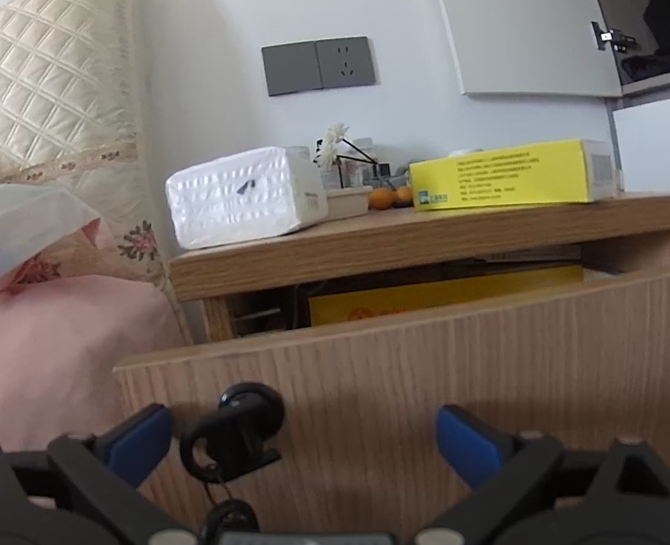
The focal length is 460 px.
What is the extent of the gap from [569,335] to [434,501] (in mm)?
79

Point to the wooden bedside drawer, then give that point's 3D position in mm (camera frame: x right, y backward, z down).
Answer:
(467, 374), at (46, -148, 34)

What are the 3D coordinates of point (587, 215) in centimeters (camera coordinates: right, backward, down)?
(16.0, -25.5, -3.8)

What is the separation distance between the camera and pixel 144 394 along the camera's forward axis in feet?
0.46

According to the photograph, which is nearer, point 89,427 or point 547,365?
point 547,365

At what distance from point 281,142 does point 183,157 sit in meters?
0.15

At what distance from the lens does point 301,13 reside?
2.103ft

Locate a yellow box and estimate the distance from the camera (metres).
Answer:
(504, 175), 0.289 metres

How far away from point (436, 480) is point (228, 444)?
0.251 ft

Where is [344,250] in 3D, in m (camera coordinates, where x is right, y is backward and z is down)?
(0.005, -0.245, -0.012)

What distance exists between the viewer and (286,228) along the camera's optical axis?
283 mm

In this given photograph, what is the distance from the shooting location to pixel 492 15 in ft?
2.14

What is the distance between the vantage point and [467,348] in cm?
14.7

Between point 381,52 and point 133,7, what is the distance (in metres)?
0.40

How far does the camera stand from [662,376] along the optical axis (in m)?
0.15

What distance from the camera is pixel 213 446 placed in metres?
0.13

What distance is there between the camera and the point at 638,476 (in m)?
0.07

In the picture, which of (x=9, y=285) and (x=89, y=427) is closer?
(x=89, y=427)

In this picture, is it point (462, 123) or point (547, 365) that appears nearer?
point (547, 365)

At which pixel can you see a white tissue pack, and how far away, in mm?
(247, 199), 283 mm
